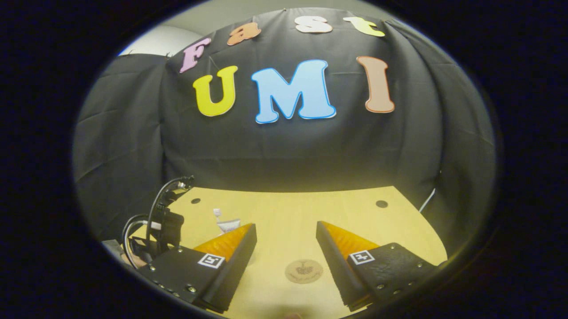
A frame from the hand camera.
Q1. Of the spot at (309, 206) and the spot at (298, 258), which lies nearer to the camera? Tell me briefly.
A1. Going with the spot at (298, 258).

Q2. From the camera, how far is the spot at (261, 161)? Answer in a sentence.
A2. The camera is 26.5 in from the spot at (261, 161).

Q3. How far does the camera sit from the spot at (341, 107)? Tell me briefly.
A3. 19.3 in.

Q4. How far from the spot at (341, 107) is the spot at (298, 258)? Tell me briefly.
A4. About 23.2 in.

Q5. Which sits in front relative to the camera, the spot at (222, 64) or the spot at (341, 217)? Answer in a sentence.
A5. The spot at (341, 217) is the nearer one.

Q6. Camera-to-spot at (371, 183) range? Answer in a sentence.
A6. It's roughly 22.4 in from the lens.

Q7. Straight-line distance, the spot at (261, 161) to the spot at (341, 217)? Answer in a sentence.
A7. The distance is about 17.7 in.

